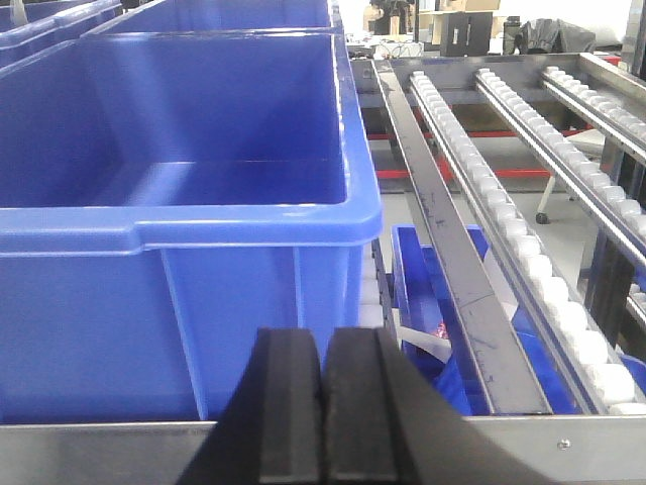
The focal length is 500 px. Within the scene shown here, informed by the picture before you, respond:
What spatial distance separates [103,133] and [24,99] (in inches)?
6.21

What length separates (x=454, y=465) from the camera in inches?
2.67

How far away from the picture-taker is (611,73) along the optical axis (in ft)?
3.381

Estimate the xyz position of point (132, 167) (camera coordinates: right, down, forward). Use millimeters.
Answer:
(-263, -81, 701)

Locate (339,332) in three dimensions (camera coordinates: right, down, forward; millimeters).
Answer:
(4, 23, 108)

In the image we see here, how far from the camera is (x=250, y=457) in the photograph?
0.240ft

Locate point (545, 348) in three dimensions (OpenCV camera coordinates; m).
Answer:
(0.189, 0.104, 0.425)

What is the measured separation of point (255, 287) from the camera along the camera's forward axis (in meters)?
0.268

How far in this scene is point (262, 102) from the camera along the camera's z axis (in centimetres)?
66.9

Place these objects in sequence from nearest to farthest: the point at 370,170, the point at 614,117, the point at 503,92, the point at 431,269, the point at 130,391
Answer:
1. the point at 370,170
2. the point at 130,391
3. the point at 431,269
4. the point at 614,117
5. the point at 503,92

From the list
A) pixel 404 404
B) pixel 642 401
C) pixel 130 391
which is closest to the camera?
pixel 404 404

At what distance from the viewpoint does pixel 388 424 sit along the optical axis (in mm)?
83

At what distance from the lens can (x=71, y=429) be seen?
314mm

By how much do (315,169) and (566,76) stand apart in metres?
0.709

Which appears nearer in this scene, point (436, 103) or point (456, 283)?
point (456, 283)

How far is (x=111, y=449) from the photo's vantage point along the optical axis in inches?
12.65

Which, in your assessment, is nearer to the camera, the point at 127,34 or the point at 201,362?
the point at 201,362

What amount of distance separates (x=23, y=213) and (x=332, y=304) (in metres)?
0.161

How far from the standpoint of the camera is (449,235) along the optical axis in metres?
0.496

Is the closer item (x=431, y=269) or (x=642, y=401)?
(x=642, y=401)

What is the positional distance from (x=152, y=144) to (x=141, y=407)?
1.498ft

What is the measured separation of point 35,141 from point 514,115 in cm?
78.2

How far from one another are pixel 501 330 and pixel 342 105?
212mm
